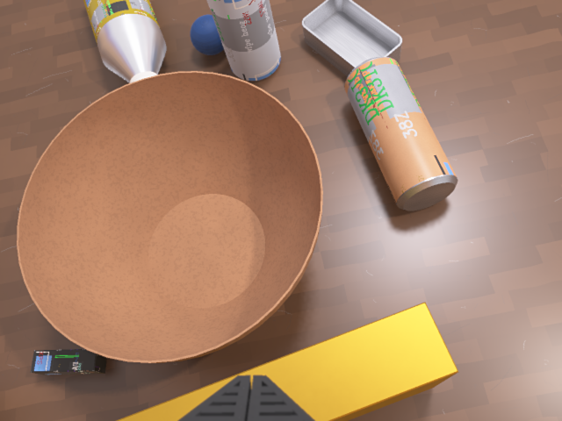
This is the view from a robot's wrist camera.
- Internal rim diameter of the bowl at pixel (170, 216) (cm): 21.9
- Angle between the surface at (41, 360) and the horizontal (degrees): 0
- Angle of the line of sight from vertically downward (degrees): 24
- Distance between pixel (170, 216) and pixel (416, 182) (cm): 22.2
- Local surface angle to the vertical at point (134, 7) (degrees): 54
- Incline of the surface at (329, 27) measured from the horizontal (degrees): 0
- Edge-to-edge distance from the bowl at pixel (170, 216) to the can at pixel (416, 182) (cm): 7.6
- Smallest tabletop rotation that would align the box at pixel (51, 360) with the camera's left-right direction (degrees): 0
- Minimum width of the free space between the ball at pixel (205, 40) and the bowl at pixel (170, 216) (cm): 11.6
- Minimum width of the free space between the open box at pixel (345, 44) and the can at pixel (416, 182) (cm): 0.6
